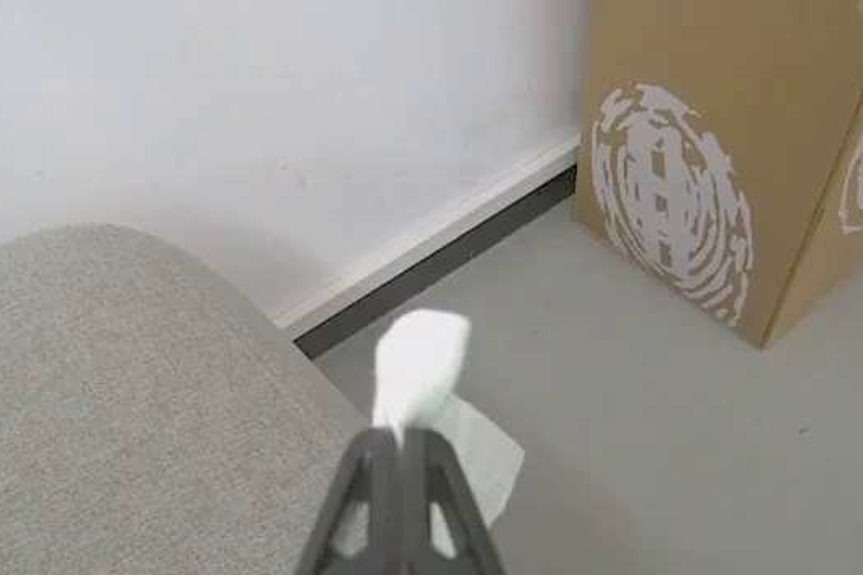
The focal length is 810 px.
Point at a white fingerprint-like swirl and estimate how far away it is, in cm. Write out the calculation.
Pixel: (672, 200)
Edges: (643, 83), (698, 303)
Span in the image = √((698 - 643)² + (303 - 83)²) = 227 px
Physical span ≈ 21.2 cm
Depth = focal length × physical span / span in the image = 810 × 21.2 / 227 = 75.6 cm
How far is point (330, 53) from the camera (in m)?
0.605
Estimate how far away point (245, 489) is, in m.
0.318
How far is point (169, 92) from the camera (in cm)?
54.4
